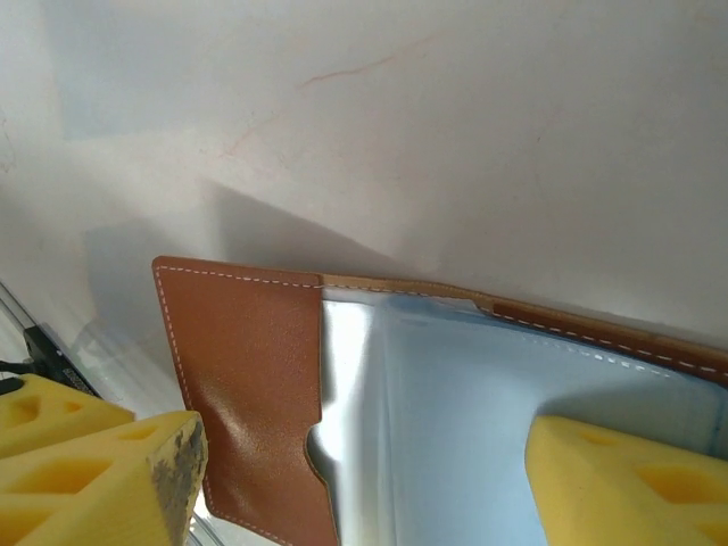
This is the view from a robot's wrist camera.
Q1. Determine whether the wallet at pixel <245, 388> is within 12 cm of the end-effector fingertips.
A1. yes

Q2. How far must you still advance to be level with the pale pockets at pixel <455, 421>? Measure in cm. Roughly is fine.
A2. 1 cm

Q3. Sideways distance, fingertips to the pale pockets at pixel <455, 421>? Measure in cm. Roughly is fine.
A3. right by 2 cm

